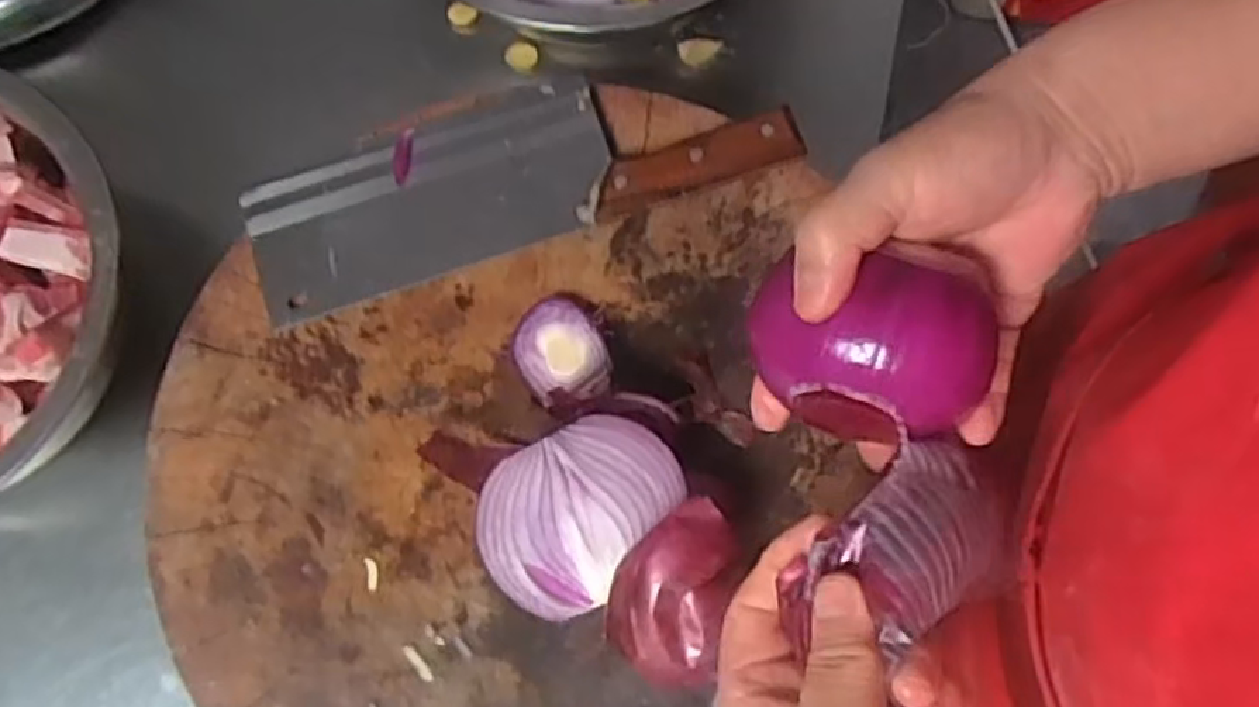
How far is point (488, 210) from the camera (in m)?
0.537
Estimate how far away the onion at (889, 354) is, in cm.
38.7
